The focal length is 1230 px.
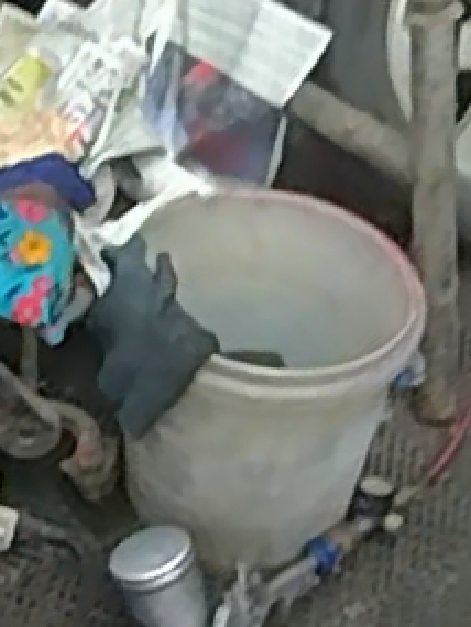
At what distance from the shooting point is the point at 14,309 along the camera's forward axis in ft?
3.656

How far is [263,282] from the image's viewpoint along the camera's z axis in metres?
1.359

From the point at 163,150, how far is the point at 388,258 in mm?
492

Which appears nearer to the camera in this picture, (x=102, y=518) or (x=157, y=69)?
(x=102, y=518)

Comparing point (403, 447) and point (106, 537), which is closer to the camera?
point (106, 537)

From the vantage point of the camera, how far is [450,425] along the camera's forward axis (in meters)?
1.497

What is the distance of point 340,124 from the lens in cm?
147.7

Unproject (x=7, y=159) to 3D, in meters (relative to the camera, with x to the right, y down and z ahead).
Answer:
(-0.237, -0.160, 1.265)

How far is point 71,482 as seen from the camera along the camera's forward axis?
135.9cm

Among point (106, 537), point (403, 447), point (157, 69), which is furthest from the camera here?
point (157, 69)

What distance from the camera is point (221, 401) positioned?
1.123m

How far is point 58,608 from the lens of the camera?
1.268m

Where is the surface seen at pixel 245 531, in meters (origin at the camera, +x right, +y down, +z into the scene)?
(0.009, 0.221, 1.282)

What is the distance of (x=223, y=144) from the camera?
183.5cm

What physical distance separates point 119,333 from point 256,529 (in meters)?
0.283

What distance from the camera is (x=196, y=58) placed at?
1709mm

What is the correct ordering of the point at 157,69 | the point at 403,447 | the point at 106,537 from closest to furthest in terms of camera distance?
the point at 106,537, the point at 403,447, the point at 157,69

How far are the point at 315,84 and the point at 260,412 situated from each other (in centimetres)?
57.1

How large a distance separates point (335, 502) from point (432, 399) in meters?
0.244

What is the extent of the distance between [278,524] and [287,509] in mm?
29

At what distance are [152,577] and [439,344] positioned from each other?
47.2 cm

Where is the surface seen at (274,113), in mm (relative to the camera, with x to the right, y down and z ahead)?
(50, -262, 1604)
